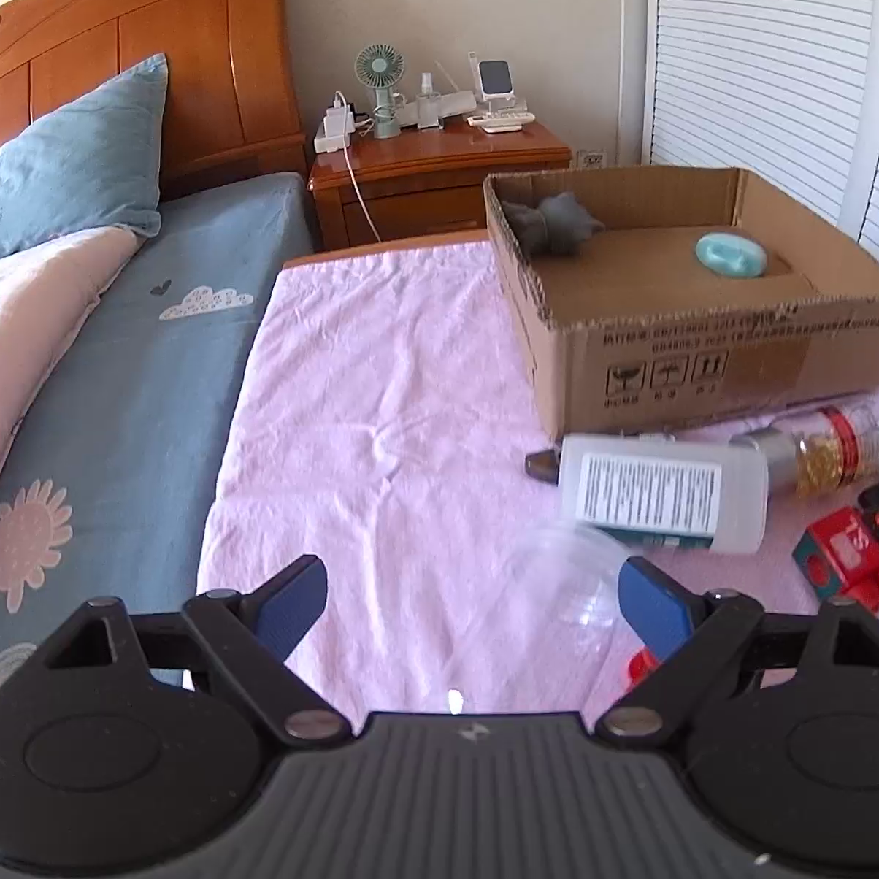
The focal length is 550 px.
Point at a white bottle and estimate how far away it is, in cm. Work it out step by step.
Location: (639, 490)
Edge pixels: (658, 543), (667, 441)
Span in pixels = sqrt((667 - 658)**2 + (543 - 441)**2) = 102 px
Physical span ~ 3.9 cm
Distance = focal length * physical span / span in pixels = 550 * 3.9 / 102 = 21.0 cm
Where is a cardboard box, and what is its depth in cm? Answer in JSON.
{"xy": [635, 338], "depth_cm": 24.5}
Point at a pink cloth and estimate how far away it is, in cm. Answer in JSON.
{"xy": [384, 427], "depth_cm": 31.3}
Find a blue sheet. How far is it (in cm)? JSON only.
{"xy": [120, 440], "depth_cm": 44.5}
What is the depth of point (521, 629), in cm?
22.3
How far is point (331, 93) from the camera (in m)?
1.040
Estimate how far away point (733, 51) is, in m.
0.760
